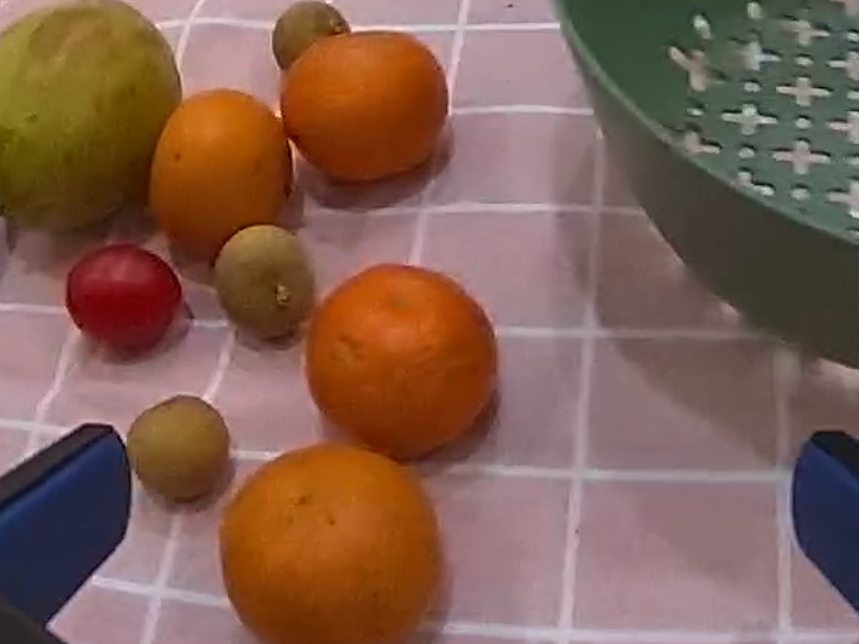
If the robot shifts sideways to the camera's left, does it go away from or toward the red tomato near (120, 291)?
toward

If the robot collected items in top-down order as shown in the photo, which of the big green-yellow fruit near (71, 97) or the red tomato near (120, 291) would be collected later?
the red tomato

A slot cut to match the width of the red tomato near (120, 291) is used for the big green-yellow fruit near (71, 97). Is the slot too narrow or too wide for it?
too narrow

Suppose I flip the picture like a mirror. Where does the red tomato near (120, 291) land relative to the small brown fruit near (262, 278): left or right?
right

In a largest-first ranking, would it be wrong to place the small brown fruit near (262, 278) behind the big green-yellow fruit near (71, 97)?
no

